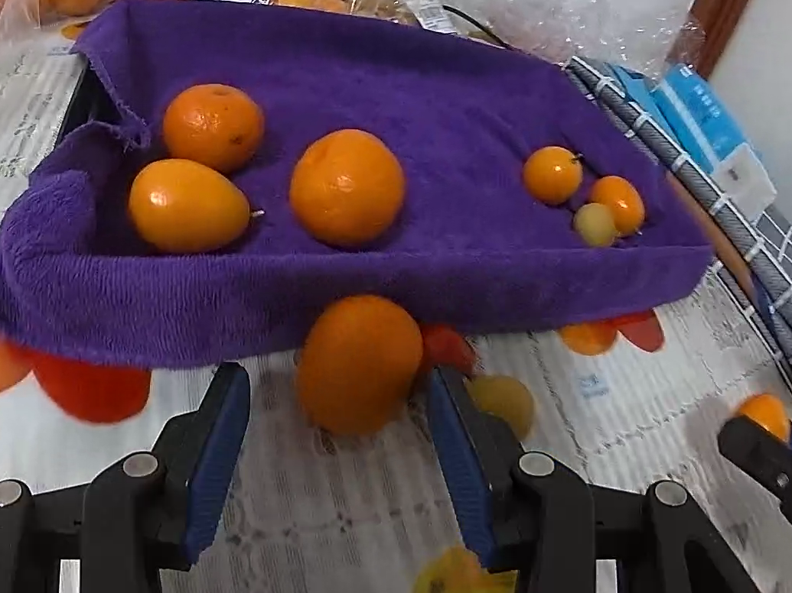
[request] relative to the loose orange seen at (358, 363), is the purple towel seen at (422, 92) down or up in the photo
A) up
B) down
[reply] A)
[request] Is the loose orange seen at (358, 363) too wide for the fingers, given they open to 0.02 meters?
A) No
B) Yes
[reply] B)
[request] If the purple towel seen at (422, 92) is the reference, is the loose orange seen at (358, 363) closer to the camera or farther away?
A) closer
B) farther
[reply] A)
